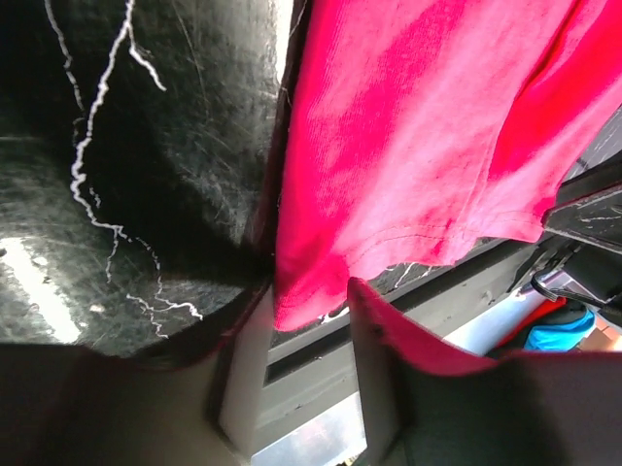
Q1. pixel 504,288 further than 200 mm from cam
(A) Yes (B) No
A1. A

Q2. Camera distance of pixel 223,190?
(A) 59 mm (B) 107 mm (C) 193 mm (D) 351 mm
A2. B

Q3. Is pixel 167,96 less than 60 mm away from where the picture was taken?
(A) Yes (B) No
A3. B

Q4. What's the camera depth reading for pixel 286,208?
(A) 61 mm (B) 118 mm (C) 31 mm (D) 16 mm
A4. B

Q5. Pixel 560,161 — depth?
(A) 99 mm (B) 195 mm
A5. B

